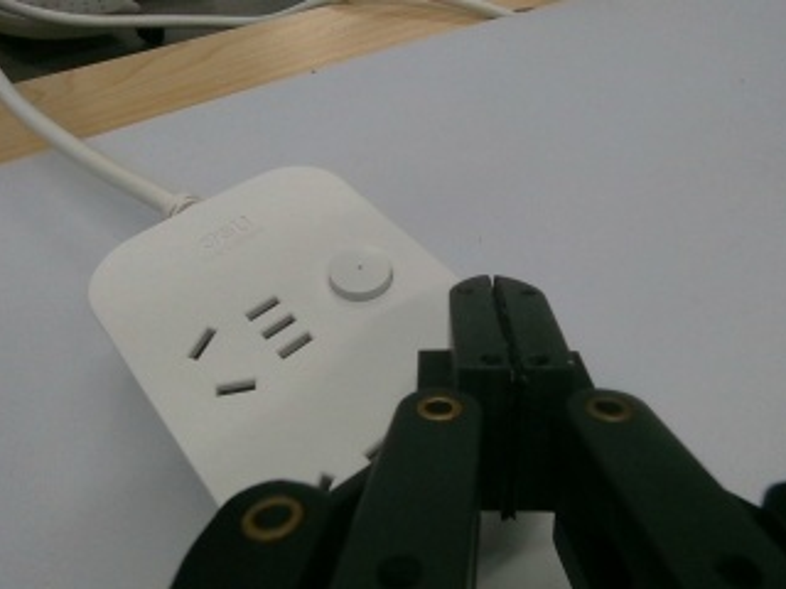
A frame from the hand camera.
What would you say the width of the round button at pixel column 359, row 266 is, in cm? 1.4
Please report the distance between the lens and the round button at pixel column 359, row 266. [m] 0.121
